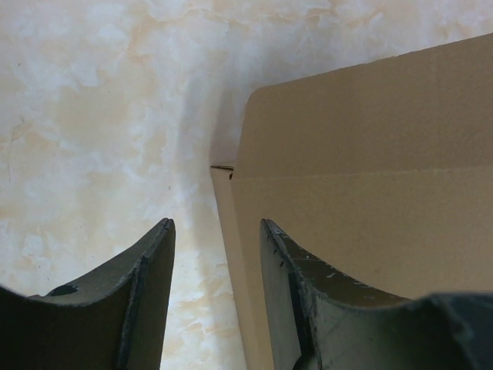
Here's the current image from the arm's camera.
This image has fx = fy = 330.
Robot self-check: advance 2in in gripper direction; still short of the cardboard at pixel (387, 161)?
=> No
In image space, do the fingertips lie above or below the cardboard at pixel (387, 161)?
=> Below
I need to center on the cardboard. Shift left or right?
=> Right
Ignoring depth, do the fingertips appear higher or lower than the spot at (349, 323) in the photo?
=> Higher
